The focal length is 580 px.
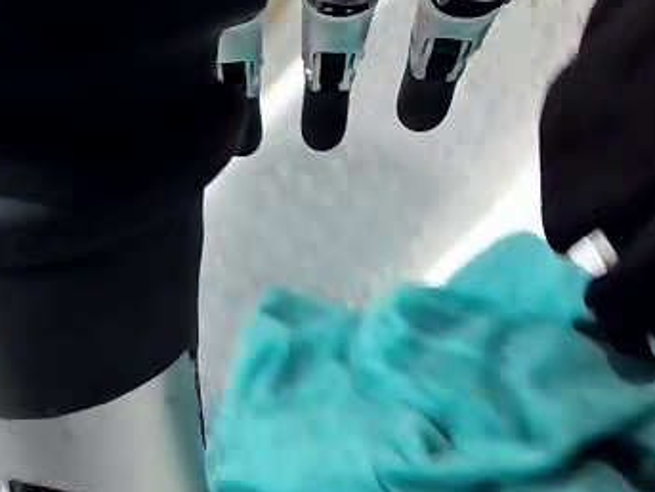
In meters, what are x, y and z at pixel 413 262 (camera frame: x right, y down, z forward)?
(0.043, 0.009, 0.305)

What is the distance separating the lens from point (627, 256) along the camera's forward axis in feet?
0.525

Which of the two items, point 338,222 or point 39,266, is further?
point 338,222

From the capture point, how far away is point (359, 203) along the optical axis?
11.40 inches

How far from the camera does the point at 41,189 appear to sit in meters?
0.048

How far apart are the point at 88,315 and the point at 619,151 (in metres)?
0.153

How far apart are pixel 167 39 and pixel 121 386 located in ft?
0.122

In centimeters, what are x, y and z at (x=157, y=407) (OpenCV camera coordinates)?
(-2.0, 1.9, 6.6)

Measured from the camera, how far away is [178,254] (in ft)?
0.202

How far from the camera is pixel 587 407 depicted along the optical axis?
16.5 centimetres

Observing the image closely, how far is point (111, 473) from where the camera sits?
6.5 centimetres

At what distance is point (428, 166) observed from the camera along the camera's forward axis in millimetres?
294

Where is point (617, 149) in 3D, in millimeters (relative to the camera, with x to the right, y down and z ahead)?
(76, -25, 167)

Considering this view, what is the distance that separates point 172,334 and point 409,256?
24.7 centimetres

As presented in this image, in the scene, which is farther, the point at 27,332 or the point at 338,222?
the point at 338,222

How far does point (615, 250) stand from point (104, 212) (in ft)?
0.502

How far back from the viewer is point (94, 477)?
0.210 ft

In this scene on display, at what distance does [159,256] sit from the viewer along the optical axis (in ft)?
0.193

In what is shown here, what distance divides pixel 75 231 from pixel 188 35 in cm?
2.1
